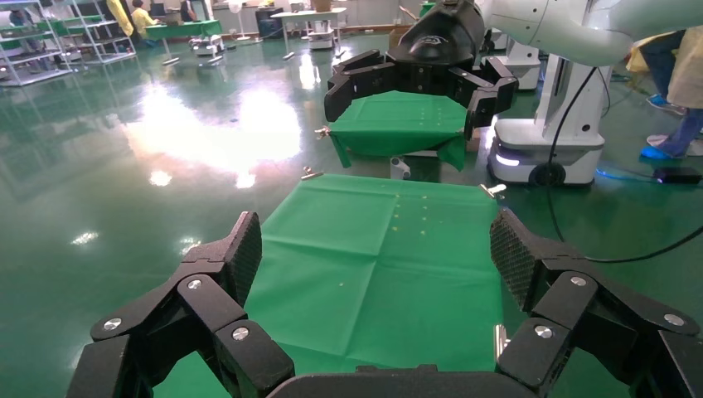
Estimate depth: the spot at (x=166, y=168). Looks like 240.7 centimeters.
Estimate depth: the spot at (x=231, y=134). Looks like 286.5 centimeters.
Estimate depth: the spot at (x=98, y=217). Looks like 194.9 centimeters.
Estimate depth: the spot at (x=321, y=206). Looks like 95.8 centimeters.
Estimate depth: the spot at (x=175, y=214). Looks like 197.0 centimeters.
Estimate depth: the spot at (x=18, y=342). Looks like 130.1 centimeters.
